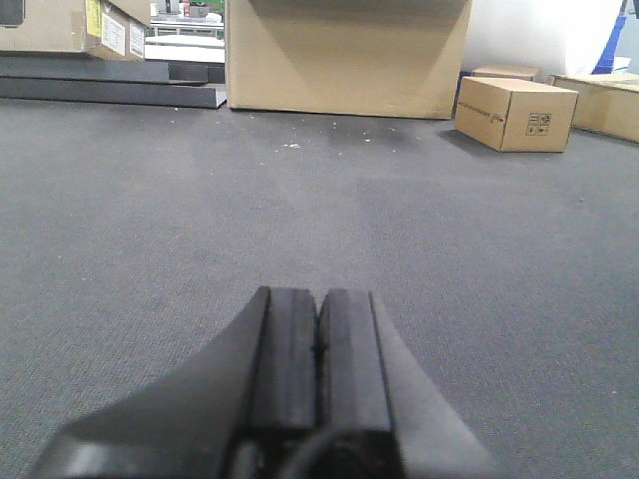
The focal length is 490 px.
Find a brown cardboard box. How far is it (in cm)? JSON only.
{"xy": [513, 115], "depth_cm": 75.0}
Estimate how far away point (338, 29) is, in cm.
89.5
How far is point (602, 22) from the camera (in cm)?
112.0
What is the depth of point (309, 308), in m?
0.11
